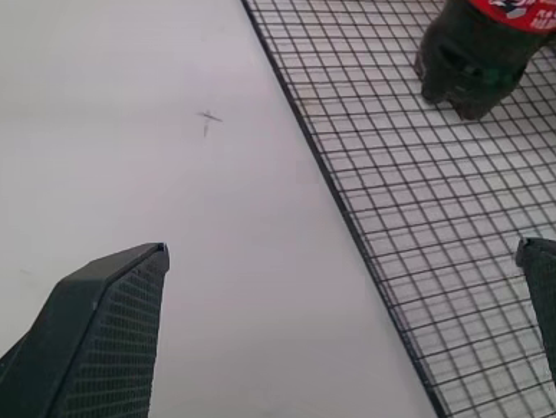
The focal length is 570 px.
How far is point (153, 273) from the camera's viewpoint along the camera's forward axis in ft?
0.308

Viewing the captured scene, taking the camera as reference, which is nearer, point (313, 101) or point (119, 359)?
point (119, 359)

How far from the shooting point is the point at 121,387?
7.7 cm

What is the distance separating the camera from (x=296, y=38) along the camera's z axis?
1.113 feet

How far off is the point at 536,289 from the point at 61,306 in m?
0.076

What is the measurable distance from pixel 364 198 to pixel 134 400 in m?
0.209

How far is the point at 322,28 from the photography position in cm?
35.2

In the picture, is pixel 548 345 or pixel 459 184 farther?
pixel 459 184

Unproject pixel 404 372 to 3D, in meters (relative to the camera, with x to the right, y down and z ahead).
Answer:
(0.052, 0.067, 0.229)

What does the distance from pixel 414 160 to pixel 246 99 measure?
9.5 centimetres

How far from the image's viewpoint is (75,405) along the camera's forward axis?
0.206 feet

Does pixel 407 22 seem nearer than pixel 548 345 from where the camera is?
No

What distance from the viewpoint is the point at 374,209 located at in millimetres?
275

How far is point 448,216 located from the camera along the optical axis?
28.5cm

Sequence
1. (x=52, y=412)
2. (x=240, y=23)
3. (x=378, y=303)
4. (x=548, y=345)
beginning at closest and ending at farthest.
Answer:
1. (x=52, y=412)
2. (x=548, y=345)
3. (x=378, y=303)
4. (x=240, y=23)

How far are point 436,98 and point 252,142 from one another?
0.120 metres

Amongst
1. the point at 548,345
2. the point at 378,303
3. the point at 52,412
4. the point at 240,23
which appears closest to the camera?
the point at 52,412

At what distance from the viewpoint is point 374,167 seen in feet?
0.956

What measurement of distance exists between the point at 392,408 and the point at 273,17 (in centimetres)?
23.6

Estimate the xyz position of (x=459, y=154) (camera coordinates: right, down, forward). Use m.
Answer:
(0.101, -0.030, 0.316)

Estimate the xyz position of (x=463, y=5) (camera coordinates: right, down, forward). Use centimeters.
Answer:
(9.4, -10.4, 28.9)

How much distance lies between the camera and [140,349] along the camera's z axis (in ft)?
0.283

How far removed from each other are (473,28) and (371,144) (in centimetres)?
7.8
